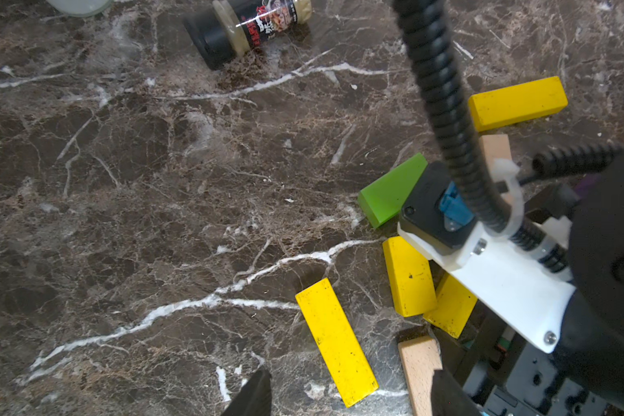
From where the picture was taken, the fallen spice jar is about twenty-three centimetres away.
The span of the long bar from edge to edge is three centimetres.
